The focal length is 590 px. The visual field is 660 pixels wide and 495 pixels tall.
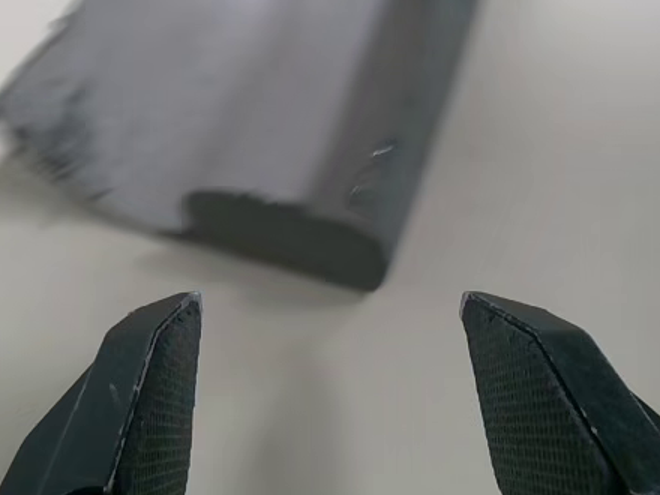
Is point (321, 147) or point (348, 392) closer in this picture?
point (348, 392)

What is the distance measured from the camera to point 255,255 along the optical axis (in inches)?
6.31

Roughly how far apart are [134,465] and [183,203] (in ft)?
0.340

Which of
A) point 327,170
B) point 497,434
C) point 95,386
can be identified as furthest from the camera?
point 327,170

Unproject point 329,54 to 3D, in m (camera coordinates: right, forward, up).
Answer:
(-0.001, 0.204, 0.065)

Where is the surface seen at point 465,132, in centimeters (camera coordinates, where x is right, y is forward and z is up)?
(4.0, 18.4, 3.5)

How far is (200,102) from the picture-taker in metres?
0.188

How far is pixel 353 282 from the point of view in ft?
0.510

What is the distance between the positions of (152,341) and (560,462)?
51 mm

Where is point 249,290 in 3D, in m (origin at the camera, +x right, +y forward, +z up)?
(-0.021, 0.154, -0.011)

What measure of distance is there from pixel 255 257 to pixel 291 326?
0.077ft

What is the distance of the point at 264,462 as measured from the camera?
0.126 metres

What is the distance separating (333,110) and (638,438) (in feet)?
0.462

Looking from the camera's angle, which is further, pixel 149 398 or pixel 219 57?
pixel 219 57

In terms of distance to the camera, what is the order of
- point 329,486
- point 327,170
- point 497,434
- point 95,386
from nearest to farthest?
point 95,386
point 497,434
point 329,486
point 327,170

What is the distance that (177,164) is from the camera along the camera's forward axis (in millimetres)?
173

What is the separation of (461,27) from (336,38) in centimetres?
4.2

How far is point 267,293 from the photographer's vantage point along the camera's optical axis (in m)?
0.153

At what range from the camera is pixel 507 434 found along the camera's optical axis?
0.280 feet

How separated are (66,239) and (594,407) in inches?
5.57

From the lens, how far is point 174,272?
0.157 metres

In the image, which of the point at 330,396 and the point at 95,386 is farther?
the point at 330,396

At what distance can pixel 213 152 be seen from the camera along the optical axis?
17.6 cm
